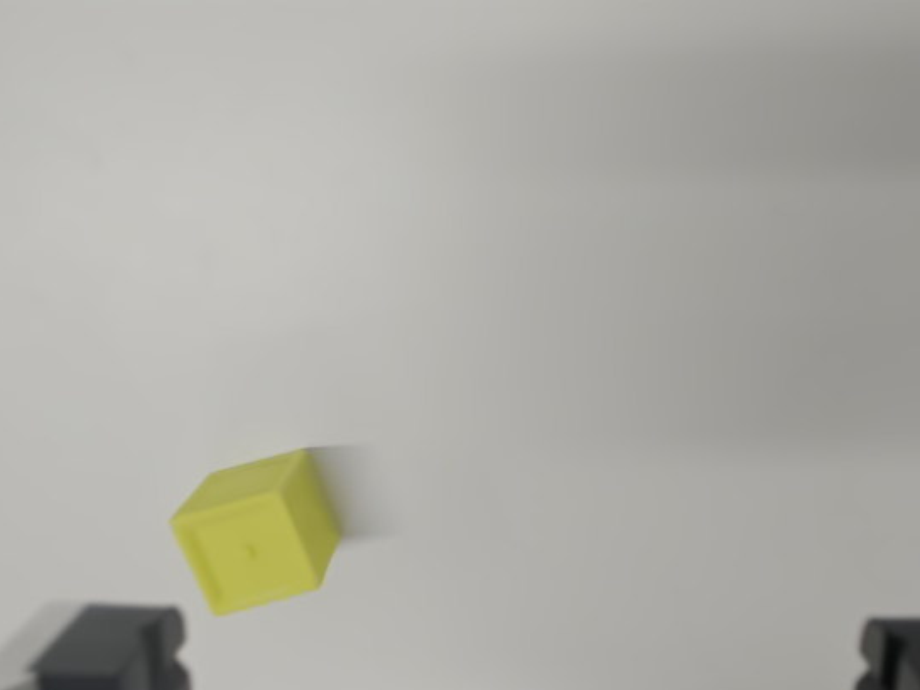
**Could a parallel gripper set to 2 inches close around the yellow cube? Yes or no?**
no

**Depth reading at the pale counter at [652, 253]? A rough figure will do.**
about 16 inches

